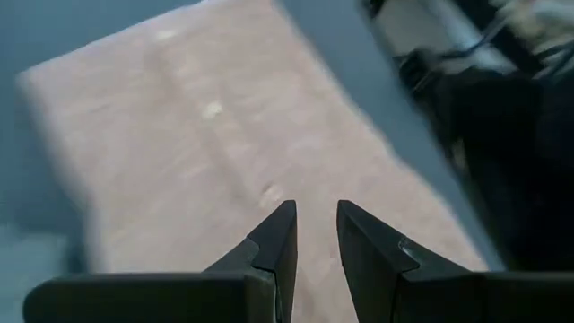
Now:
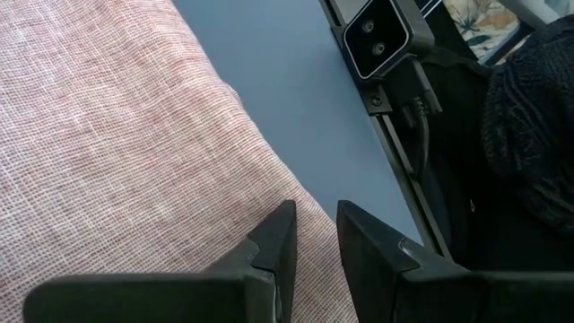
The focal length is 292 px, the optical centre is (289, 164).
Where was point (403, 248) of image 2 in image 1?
on the gripper
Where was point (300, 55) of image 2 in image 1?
[375, 85]
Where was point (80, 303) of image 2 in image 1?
on the gripper
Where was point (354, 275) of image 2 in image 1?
on the gripper
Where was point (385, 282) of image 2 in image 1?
on the gripper
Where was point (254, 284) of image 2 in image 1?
on the gripper
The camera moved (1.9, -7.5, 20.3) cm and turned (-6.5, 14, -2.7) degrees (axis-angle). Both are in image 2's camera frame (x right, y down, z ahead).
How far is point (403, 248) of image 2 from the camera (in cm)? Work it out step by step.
Same point in image 1: it moves with the camera, so can't triangulate
Depth ≈ 6.8 cm
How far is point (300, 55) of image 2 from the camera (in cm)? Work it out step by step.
Same point in image 1: (375, 85)
Lens distortion: small
With the camera's turn undone = (375, 85) rotated by (6.5, -14, 2.7) degrees = (307, 55)
Disparity in x = 307 - 300 = 7 px, too small to triangulate
Depth ≈ 19.6 cm
